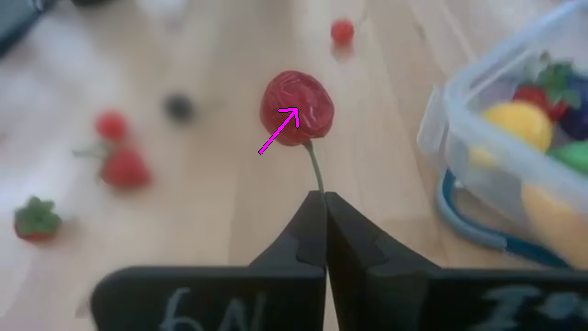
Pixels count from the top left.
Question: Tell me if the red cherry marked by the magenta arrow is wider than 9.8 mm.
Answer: Yes.

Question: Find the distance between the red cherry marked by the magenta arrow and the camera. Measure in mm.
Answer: From where the picture was taken, the red cherry marked by the magenta arrow is about 101 mm away.

